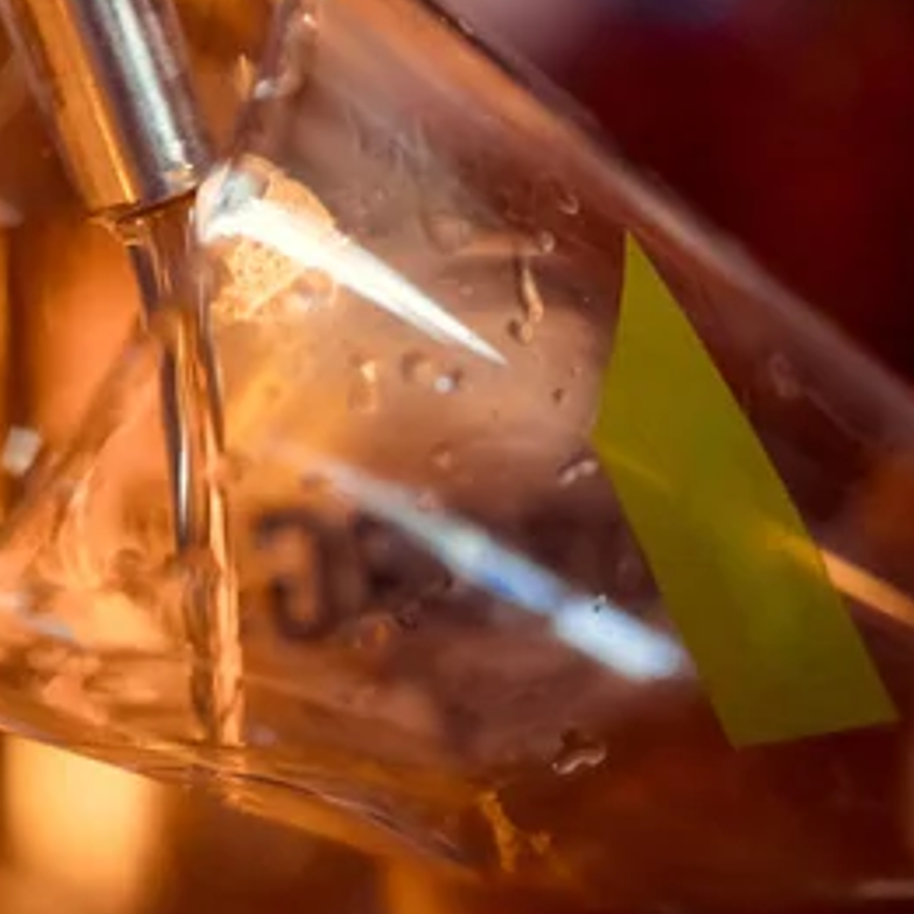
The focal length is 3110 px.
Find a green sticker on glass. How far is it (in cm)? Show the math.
Location: (726, 534)
Edge pixels: (628, 236), (817, 737)
Apparent span = √((817 − 628)² + (737 − 236)²) = 535 px
Actual span ≈ 5.4 cm
Depth = focal length × actual span / apparent span = 3110 × 5.4 / 535 = 31.4 cm
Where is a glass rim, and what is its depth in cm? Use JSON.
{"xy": [225, 155], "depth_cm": 29.8}
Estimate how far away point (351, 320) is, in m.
0.306
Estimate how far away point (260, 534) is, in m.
0.304
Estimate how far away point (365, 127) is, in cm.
31.1
